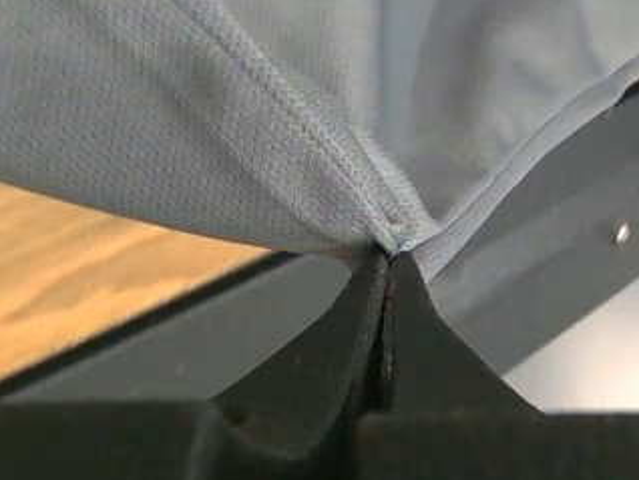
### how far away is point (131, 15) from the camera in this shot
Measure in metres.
~0.168 metres

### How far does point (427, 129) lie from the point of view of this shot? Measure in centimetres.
~23.6 centimetres

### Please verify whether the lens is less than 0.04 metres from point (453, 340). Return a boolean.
false

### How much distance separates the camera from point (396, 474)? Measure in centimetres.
~3.5 centimetres

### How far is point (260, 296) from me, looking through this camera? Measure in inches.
~11.0 inches

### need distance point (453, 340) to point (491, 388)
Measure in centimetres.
~1.5 centimetres

